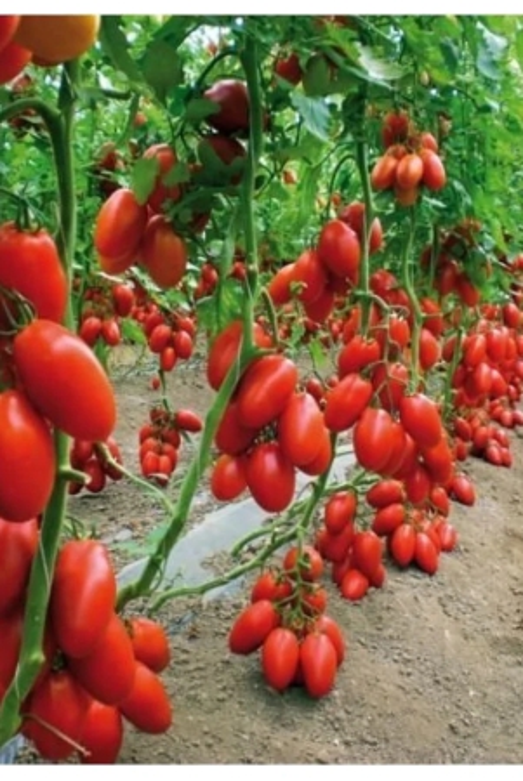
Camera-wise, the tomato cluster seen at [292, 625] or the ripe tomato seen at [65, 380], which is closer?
ripe tomato
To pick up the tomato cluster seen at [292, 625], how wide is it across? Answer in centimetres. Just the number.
11.9
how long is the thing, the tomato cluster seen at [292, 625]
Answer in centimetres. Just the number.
16.7
